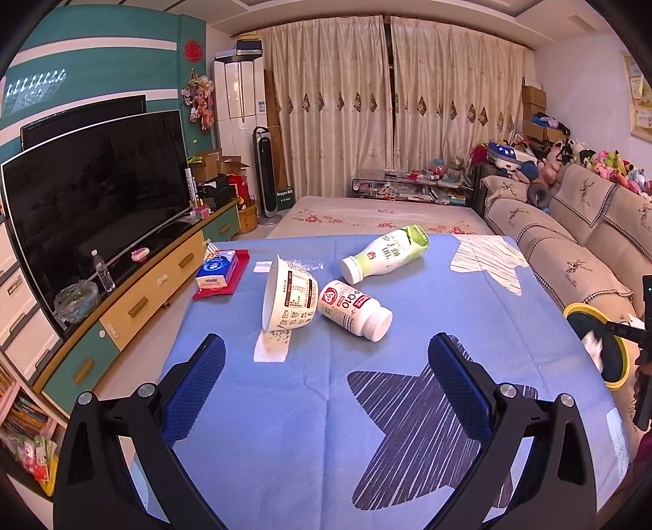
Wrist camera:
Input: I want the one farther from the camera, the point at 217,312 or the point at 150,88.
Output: The point at 150,88 is further.
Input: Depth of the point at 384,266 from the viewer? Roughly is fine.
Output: 36 cm.
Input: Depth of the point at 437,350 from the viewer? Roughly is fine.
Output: I'd say 10 cm.
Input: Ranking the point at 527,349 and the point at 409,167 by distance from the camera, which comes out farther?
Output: Farther: the point at 409,167
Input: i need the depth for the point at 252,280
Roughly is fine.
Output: 39 cm, roughly.
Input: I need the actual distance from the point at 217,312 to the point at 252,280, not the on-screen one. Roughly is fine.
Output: Around 8 cm, point to point.
